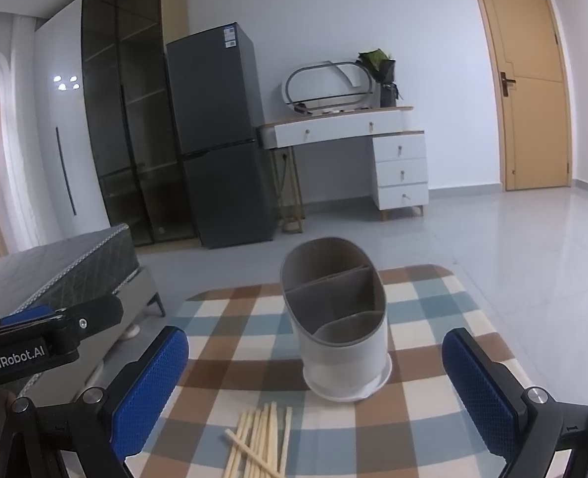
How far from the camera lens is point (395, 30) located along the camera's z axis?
1.84m

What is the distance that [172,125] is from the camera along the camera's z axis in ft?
6.00

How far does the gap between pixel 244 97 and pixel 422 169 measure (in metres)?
1.19

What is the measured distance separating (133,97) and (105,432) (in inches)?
90.14

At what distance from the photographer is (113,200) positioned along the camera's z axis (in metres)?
2.07

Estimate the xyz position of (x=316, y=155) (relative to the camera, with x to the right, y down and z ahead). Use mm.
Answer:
(171, -647, 2293)

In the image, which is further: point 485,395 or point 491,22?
point 491,22

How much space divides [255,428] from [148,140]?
2053mm

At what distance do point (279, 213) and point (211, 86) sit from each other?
106.1 centimetres

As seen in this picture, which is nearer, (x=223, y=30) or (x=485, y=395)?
(x=485, y=395)

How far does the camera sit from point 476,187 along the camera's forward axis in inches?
86.91

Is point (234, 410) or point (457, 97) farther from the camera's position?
point (457, 97)

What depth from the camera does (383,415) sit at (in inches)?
12.06

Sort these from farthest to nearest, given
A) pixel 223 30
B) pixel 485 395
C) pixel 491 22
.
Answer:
pixel 491 22
pixel 223 30
pixel 485 395

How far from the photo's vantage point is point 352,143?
2224 millimetres

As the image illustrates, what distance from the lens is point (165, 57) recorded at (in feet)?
5.43

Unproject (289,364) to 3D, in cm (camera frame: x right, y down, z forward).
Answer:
(-0.9, 18.6, 42.6)

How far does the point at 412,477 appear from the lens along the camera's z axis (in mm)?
220

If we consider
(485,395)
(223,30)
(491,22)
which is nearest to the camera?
(485,395)

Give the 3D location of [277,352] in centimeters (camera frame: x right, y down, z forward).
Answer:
(-2.8, 17.8, 45.8)

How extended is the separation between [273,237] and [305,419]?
5.672ft

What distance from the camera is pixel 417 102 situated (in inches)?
80.34

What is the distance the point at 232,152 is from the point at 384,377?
65.76 inches
